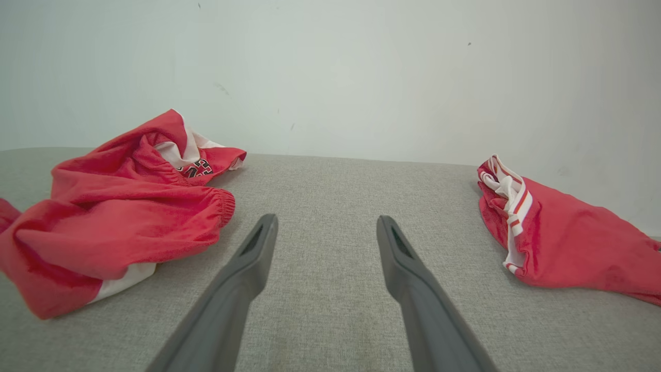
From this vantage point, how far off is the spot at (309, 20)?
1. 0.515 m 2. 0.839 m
1.
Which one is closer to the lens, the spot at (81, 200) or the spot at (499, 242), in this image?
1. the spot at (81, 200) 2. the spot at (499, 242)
1.
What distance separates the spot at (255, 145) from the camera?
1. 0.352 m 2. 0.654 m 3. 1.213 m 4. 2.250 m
2.
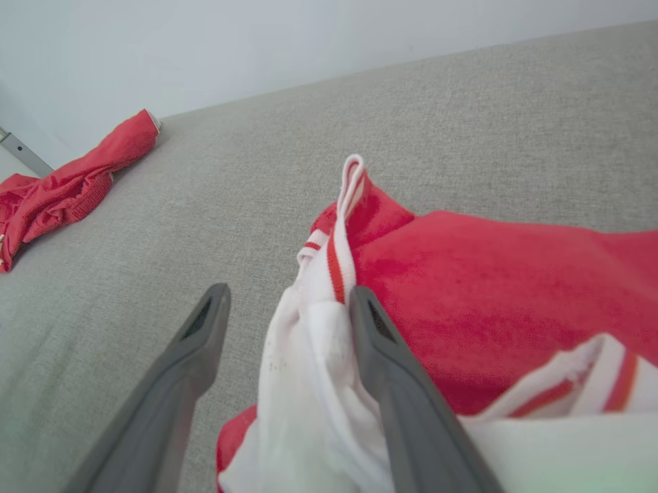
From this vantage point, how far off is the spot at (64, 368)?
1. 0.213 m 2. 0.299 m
1.
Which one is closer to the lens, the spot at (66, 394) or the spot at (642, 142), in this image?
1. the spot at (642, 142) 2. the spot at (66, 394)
1.
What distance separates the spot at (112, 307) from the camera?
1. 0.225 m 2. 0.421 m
1.
